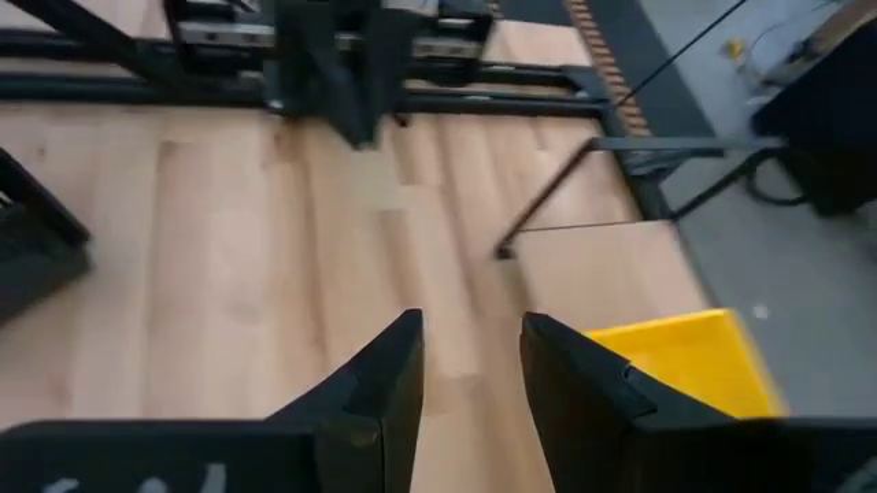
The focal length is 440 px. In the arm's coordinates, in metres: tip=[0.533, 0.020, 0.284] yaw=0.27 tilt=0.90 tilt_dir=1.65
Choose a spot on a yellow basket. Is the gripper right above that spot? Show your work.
Yellow basket: at (685, 359)
Where the gripper would land: (361, 446)
Gap right in the picture ≈ 0.267 m
Gap up in the picture ≈ 0.070 m
Picture right, in the arm's axes = (cos(yaw), sin(yaw)) = (cos(0.27), sin(0.27)) = (0.964, 0.267)
Picture up, in the arm's axes = (-sin(yaw), cos(yaw)) = (-0.267, 0.964)
Move = gap right * picture right + gap up * picture up = 0.267 * (0.964, 0.267) + 0.070 * (-0.267, 0.964) = (0.239, 0.139) m
New position = tip + move = (0.533, 0.020) + (0.239, 0.139) = (0.772, 0.159) m
Distance to move = sqrt(0.239^2 + 0.139^2) = 0.276 m
Lined up (within 0.02 m)? 0.276 >= 0.02, so no
